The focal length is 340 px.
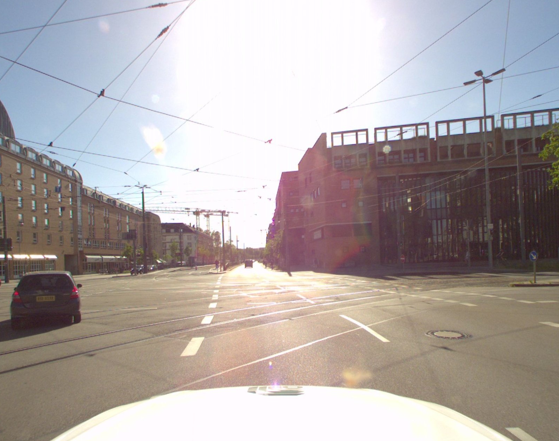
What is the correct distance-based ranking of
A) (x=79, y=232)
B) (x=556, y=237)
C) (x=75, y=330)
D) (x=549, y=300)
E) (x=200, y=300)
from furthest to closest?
(x=79, y=232) > (x=556, y=237) > (x=200, y=300) > (x=549, y=300) > (x=75, y=330)

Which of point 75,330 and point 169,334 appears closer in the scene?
point 169,334

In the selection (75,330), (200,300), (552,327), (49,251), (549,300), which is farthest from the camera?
(49,251)

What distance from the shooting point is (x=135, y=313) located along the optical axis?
1074 cm

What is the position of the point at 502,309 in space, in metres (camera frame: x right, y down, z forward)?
(5.72, 2.26, 8.65)

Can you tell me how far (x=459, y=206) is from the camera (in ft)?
150

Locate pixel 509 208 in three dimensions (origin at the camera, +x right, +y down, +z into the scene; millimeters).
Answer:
(29451, -1322, 44677)

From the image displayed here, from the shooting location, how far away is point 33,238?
56929 millimetres

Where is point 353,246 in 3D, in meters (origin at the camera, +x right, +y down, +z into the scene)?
(10.95, 3.93, 50.33)

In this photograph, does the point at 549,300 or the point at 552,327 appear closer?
the point at 552,327

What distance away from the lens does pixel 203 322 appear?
8.72 m

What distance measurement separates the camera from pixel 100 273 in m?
72.7

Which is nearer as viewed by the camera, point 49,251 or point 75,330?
point 75,330

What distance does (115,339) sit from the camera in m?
7.04

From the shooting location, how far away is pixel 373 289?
51.2ft

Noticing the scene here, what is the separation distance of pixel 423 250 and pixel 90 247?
6906 centimetres

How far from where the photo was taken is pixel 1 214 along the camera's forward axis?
45299 millimetres

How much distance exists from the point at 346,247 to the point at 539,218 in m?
24.4

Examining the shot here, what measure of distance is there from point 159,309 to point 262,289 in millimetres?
7092

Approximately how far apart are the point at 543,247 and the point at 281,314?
160 feet

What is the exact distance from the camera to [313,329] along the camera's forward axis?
6.96 metres

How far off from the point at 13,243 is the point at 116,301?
5056 cm

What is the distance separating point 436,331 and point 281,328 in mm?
3100
